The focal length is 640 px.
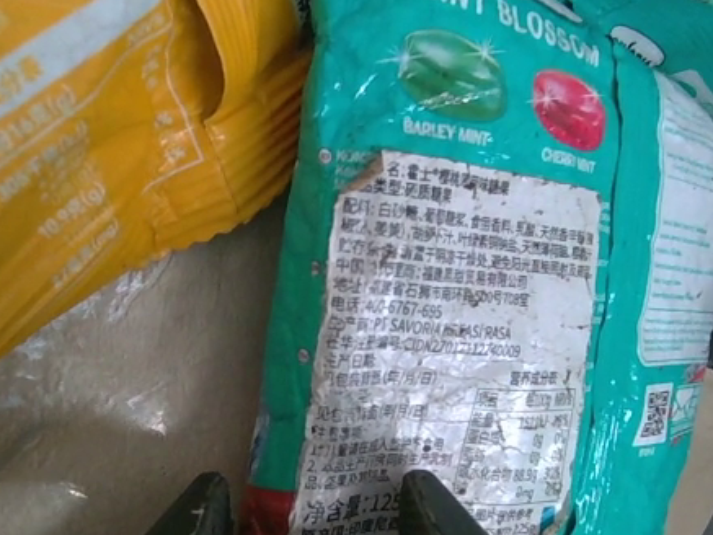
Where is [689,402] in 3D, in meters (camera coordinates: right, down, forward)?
(0.070, 0.029, 0.139)

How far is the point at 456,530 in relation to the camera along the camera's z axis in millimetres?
73

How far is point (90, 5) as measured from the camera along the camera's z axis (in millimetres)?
61

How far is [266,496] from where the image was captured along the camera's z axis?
86 millimetres

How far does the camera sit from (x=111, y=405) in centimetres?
8.8

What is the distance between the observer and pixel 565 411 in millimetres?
105

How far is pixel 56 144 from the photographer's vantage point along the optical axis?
0.063m

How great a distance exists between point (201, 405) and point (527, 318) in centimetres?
5.2

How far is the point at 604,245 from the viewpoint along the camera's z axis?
10.8cm

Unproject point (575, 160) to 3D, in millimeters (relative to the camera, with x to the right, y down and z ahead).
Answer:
(34, -17, 102)

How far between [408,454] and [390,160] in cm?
4.1

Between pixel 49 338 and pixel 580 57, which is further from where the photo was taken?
pixel 580 57

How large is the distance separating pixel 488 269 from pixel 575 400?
0.099 ft

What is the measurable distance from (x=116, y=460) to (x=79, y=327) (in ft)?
0.069

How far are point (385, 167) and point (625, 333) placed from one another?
5.9cm

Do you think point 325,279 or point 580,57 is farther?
point 580,57

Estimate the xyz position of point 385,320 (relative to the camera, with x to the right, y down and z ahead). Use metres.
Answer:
(0.004, 0.007, 0.087)

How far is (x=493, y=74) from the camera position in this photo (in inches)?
3.64

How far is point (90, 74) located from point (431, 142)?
4.4cm

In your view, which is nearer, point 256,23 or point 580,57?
point 256,23

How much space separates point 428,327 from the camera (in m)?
0.090
